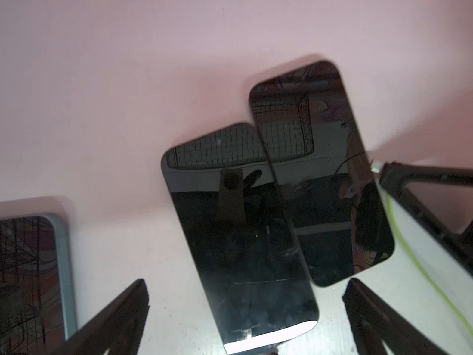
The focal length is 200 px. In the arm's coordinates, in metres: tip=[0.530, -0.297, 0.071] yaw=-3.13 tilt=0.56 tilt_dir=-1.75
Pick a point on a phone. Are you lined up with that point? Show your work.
Phone: pixel (245, 251)
Where the gripper would land: (237, 260)
Gap right in the picture ≈ 0.005 m
Gap up in the picture ≈ 0.005 m
Picture right, in the arm's axes = (cos(yaw), sin(yaw)) = (cos(-3.13), sin(-3.13)) = (-1.000, -0.012)
Picture up, in the arm's axes = (-sin(yaw), cos(yaw)) = (0.012, -1.000)
Move = gap right · picture right + gap up · picture up = 0.005 · (-1.000, -0.012) + 0.005 · (0.012, -1.000) = (-0.005, -0.005) m
New position = tip + move = (0.530, -0.297) + (-0.005, -0.005) = (0.525, -0.302) m
Length of the move = √((-0.005)² + (-0.005)²) = 0.007 m
Lined up (within 0.02 m)? 0.007 < 0.02, so yes
